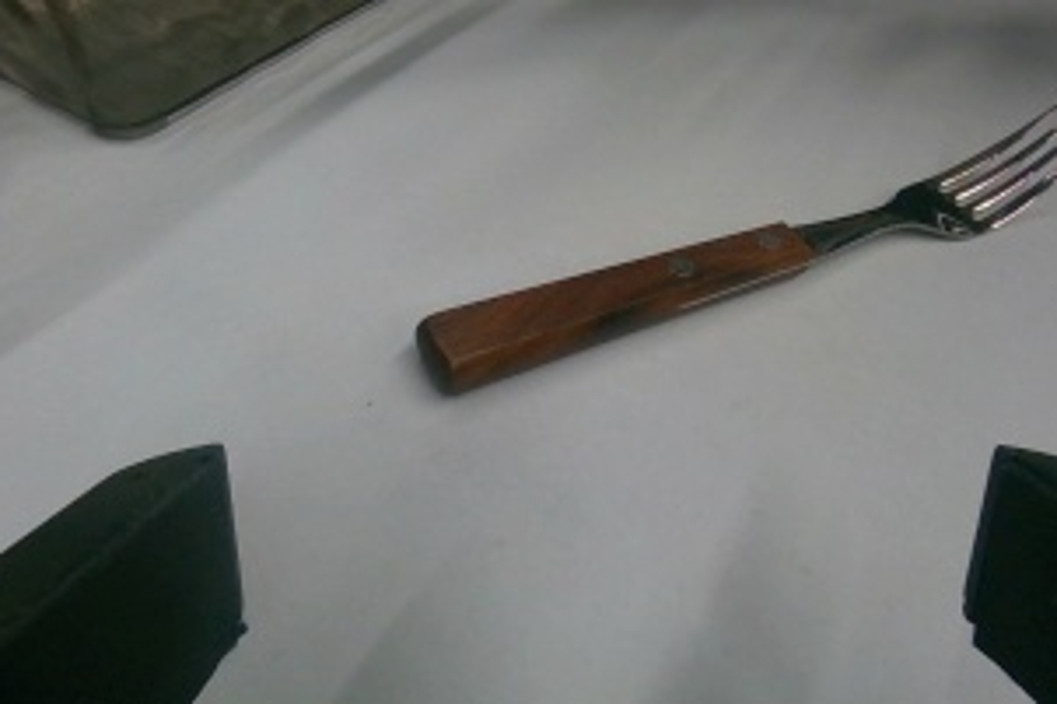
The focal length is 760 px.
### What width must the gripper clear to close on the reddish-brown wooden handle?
0.5 inches.

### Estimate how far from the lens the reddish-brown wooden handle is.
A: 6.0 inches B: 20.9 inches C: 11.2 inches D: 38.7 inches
A

